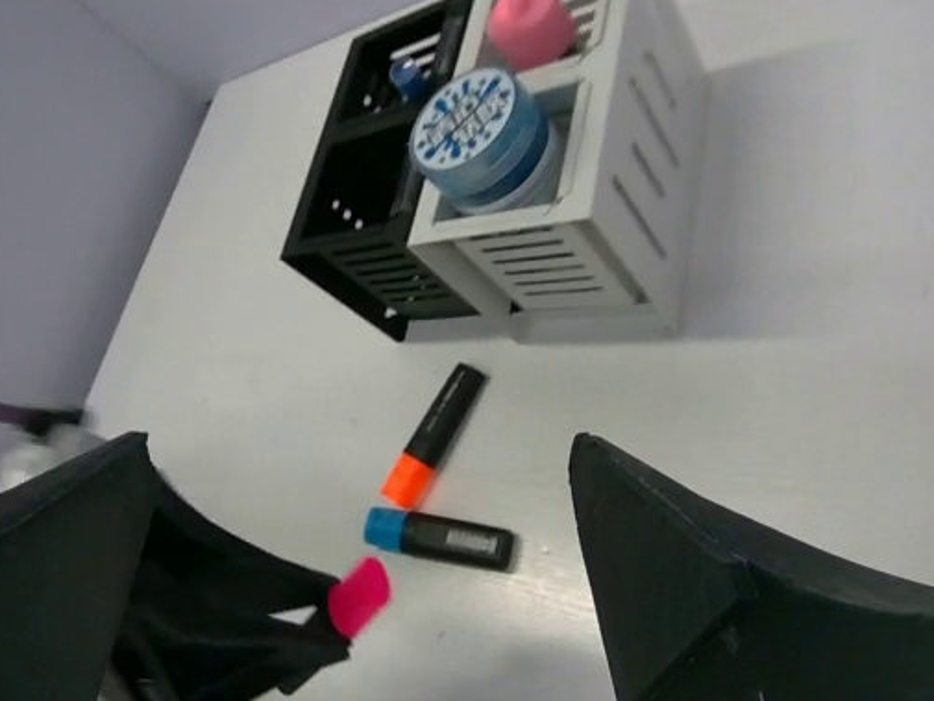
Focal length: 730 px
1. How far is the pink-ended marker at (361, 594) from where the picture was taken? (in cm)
34.4 cm
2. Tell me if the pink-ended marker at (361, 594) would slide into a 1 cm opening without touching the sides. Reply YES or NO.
NO
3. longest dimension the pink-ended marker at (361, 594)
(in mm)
34 mm
